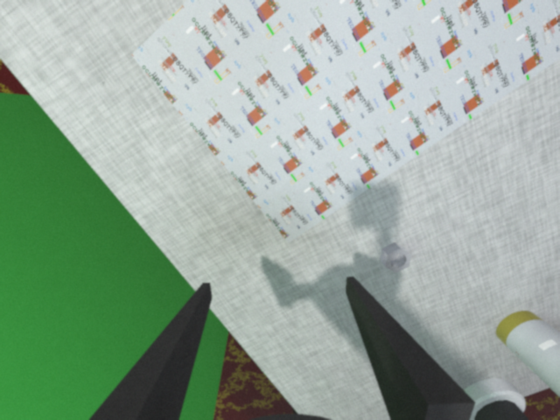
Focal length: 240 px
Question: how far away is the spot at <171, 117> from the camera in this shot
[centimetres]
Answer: 20.7 cm

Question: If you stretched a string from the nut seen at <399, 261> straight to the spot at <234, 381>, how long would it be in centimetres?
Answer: 184.9 cm

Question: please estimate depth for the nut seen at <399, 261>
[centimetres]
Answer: 26.4 cm

